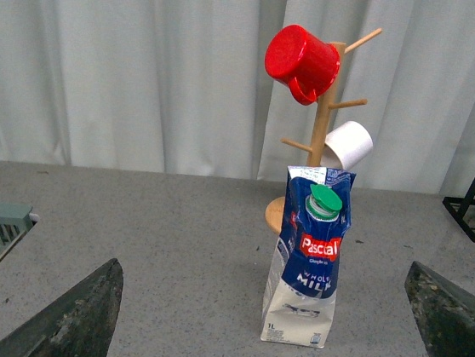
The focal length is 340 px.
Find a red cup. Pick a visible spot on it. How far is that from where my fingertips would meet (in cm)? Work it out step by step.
Where the fingertips would meet: pixel (264, 271), depth ≈ 10.2 cm
Red cup: pixel (303, 63), depth ≈ 39.9 cm
Ahead = object depth - fingertip depth = 39.9 - 10.2 = 29.7 cm
Right of the fingertips ≈ 7.6 cm
Down from the fingertips ≈ -19.1 cm
Distance = √(ahead² + right² + down²) = √(29.7² + 7.6² + (-19.1)²) = 36.1 cm
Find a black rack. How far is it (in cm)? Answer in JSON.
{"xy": [456, 206], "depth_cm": 67.1}
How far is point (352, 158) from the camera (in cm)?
52.4
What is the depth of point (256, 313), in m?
0.43
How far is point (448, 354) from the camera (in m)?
0.08
